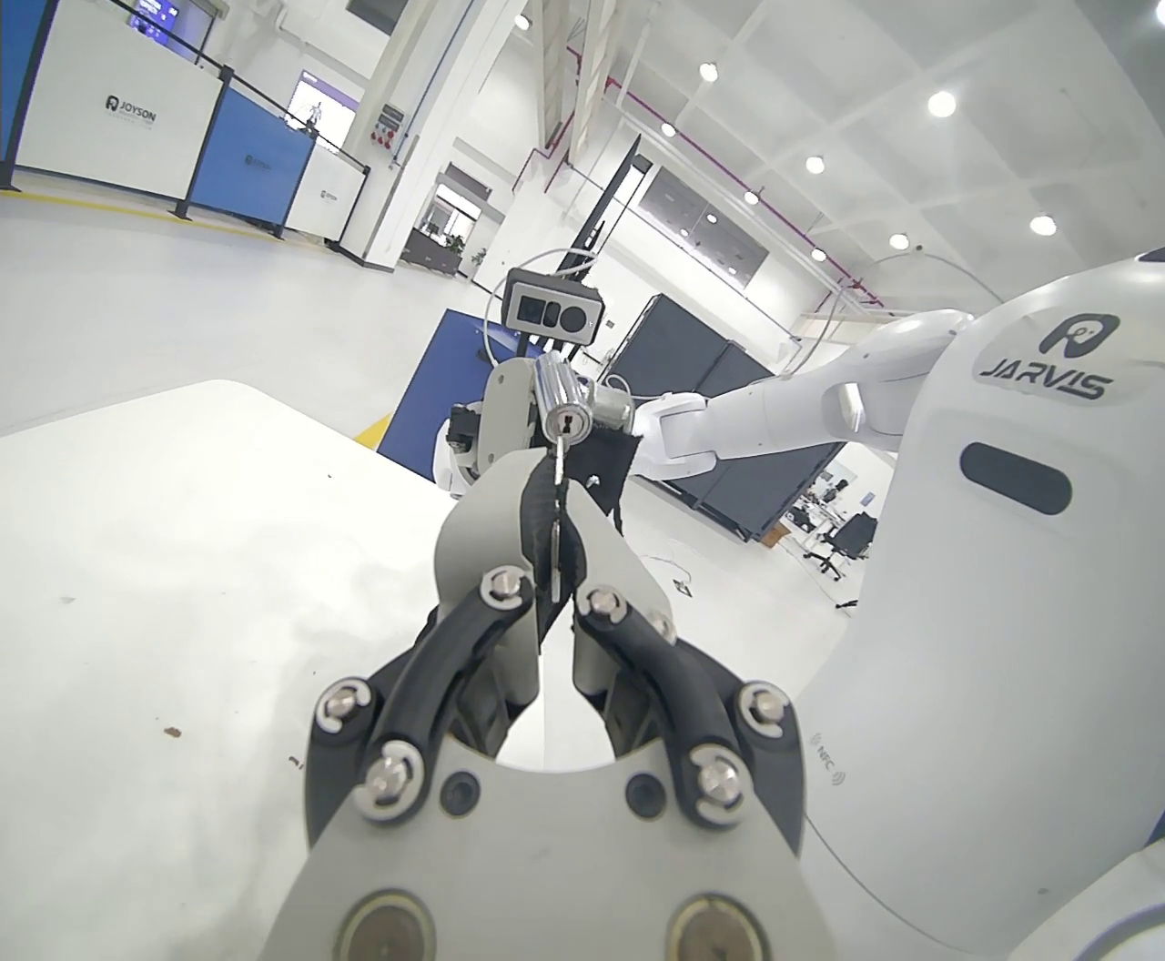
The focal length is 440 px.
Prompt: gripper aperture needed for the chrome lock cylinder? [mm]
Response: 18 mm

